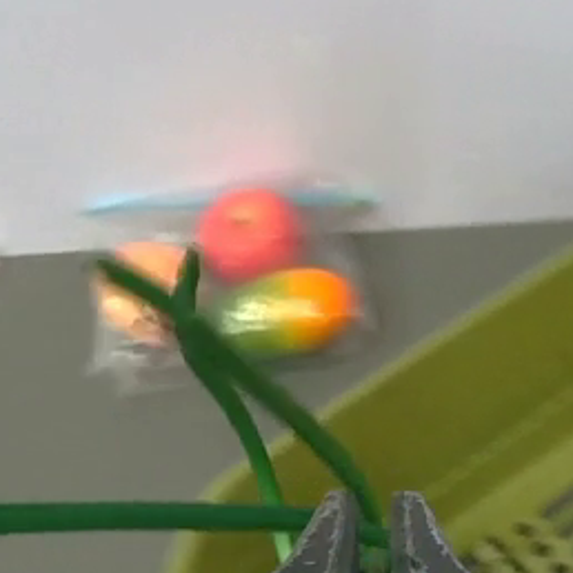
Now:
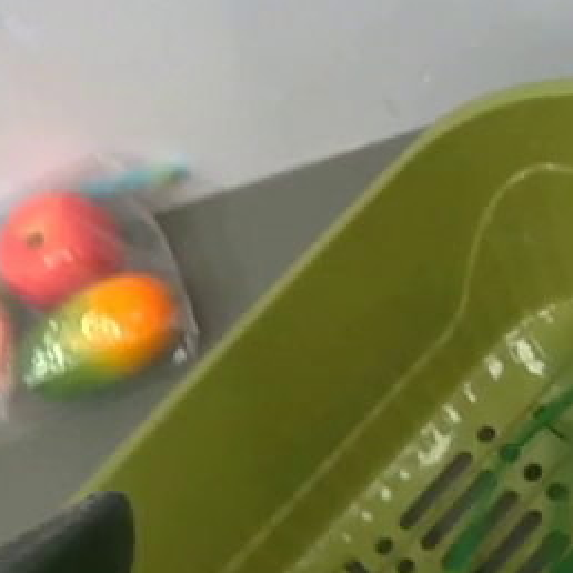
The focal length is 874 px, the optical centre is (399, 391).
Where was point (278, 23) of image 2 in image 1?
[507, 102]
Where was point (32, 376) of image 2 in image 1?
[222, 328]
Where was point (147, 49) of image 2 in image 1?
[396, 94]
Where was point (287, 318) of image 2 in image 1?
[539, 299]
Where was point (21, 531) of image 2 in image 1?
[163, 466]
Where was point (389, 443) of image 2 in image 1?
[542, 444]
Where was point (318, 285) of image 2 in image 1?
[567, 280]
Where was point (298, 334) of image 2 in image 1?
[538, 316]
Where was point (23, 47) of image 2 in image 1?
[302, 65]
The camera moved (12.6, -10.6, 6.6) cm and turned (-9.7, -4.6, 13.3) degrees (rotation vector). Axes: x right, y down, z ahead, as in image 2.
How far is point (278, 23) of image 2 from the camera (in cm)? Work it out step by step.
Match in image 1: (507, 102)
Lens distortion: small
Corrected for the turn = (507, 102) rotated by (9.7, 4.6, -13.3) degrees = (496, -104)
Parallax in x = 496 - 278 = 218 px
Pixels from centre = 496 - 399 = 97 px
Depth = (focal length * move right - pixels from centre * move ahead) / parallax = (874 * 12.6 - 97 * 6.6) / 218 = (11012.4 - 640.2) / 218 = 10372.2 / 218 = 47.6 cm
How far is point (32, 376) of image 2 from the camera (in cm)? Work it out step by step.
Match in image 1: (222, 328)
Lens distortion: small
Corrected for the turn = (222, 328) rotated by (9.7, 4.6, -13.3) degrees = (263, 214)
Parallax in x = 263 - 32 = 231 px
Pixels from centre = 263 - 399 = -136 px
Depth = (focal length * move right - pixels from centre * move ahead) / parallax = (874 * 12.6 - (-136) * 6.6) / 231 = (11012.4 - (-897.6)) / 231 = 11910 / 231 = 51.6 cm
